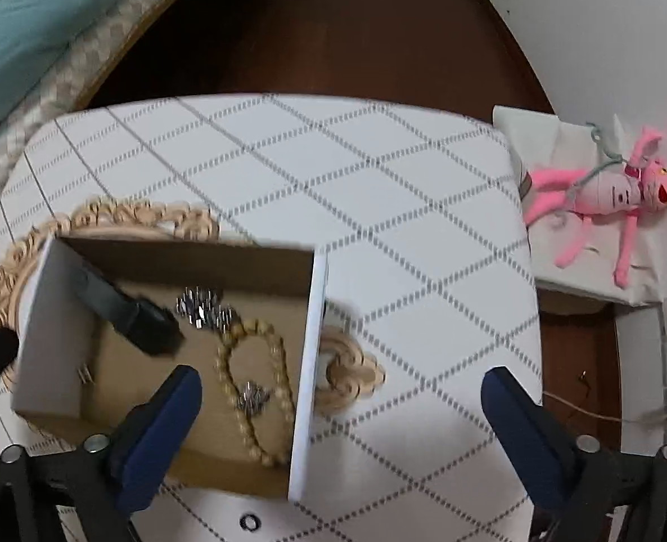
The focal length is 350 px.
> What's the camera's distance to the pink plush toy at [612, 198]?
0.496 meters
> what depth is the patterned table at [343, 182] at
0.268 meters
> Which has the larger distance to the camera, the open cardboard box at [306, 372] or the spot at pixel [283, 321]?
the spot at pixel [283, 321]
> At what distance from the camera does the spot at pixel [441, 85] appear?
0.968 meters
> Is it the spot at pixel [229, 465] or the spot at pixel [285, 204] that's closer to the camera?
the spot at pixel [229, 465]
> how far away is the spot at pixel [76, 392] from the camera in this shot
0.190 meters
